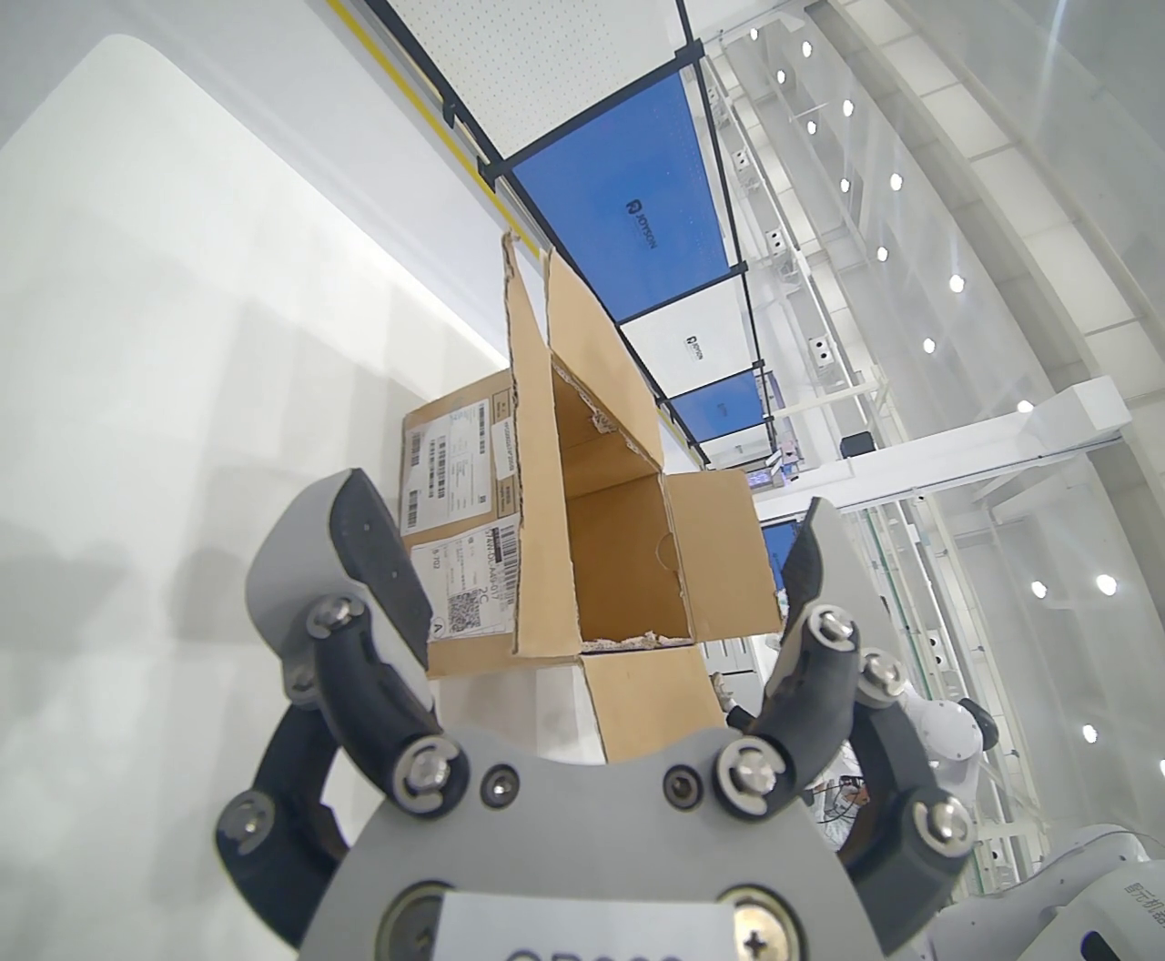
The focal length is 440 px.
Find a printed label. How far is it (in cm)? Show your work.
Position in the image: (467, 575)
Endpoints: (463, 534), (488, 634)
Apparent span = √((488 - 463)² + (634 - 534)²) = 103 px
Real span ≈ 7.7 cm
Depth = focal length × real span / apparent span = 440 × 7.7 / 103 = 32.9 cm
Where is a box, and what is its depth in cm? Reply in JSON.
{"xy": [548, 531], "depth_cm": 25.1}
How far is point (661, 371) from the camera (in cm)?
384.8
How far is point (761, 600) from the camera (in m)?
0.564
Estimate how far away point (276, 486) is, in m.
0.288
